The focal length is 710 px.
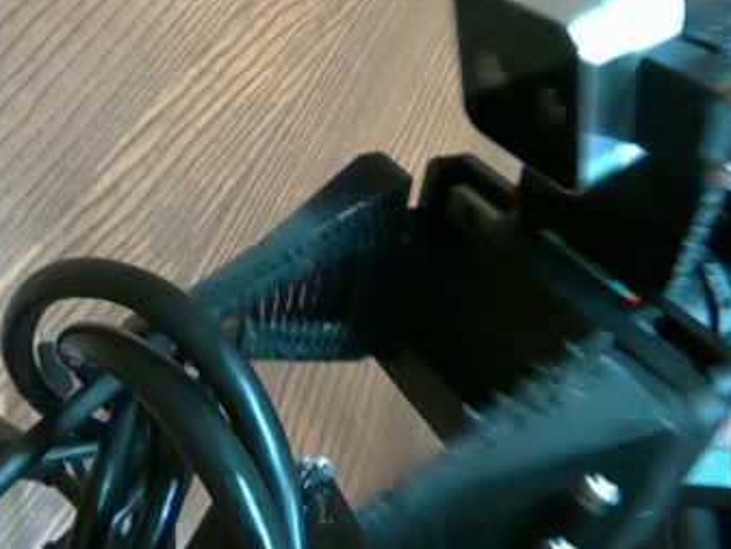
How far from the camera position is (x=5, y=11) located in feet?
1.23

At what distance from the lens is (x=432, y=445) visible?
509mm

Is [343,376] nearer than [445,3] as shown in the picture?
Yes

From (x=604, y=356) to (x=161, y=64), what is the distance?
1.250 ft

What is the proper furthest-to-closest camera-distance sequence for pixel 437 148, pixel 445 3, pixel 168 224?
pixel 445 3 → pixel 437 148 → pixel 168 224

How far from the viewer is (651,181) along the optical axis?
14.2 cm

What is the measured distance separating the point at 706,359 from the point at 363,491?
333mm

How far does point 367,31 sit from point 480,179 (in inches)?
18.41

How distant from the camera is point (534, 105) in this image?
14.3 centimetres

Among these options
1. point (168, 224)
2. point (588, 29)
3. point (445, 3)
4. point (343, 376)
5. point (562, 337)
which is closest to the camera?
point (588, 29)

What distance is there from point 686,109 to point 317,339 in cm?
11.0

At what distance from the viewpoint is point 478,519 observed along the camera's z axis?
139mm

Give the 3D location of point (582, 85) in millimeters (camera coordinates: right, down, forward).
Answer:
(38, -34, 129)

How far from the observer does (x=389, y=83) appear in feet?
2.04

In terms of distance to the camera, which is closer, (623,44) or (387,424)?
(623,44)

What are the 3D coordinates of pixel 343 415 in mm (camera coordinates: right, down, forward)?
(-15, 91, 459)

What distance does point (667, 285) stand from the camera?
0.505ft

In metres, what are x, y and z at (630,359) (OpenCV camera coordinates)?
(0.051, 0.016, 0.144)

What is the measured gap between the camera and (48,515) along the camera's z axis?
1.025 ft

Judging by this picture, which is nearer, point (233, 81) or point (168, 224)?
point (168, 224)

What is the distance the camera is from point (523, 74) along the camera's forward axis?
142 mm

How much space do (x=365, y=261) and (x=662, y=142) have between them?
8.3cm

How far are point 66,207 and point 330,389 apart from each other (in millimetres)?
199
